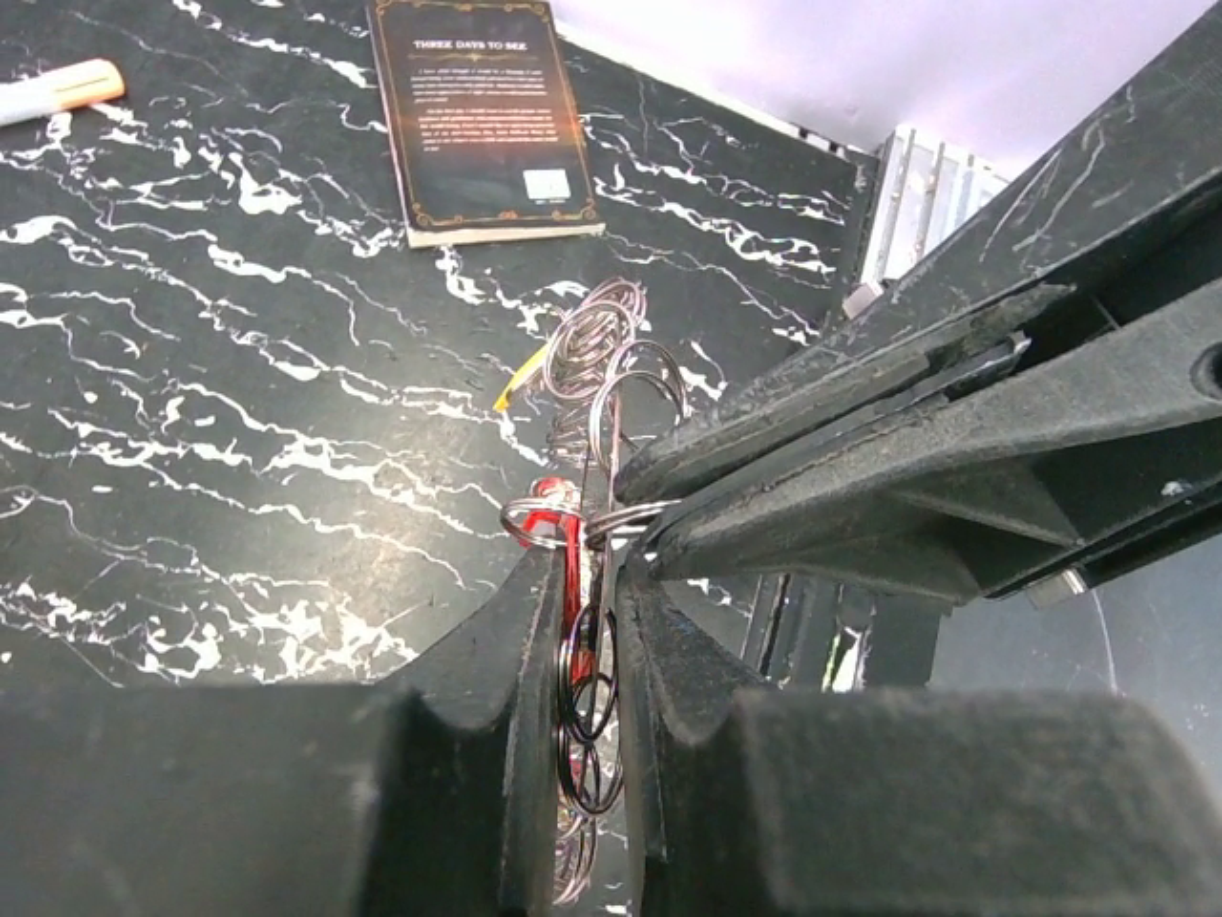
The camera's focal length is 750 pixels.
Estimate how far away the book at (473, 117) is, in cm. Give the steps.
Actual size ≈ 14.1 cm
Opposite edges: (390, 133), (571, 100)
Size in pixels = sqrt((571 - 390)^2 + (133 - 100)^2) = 184 px
Depth = focal length * actual size / size in pixels = 750 * 14.1 / 184 = 57.5 cm
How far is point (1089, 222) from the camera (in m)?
0.11
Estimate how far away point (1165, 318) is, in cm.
10.1
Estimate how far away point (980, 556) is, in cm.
14.5
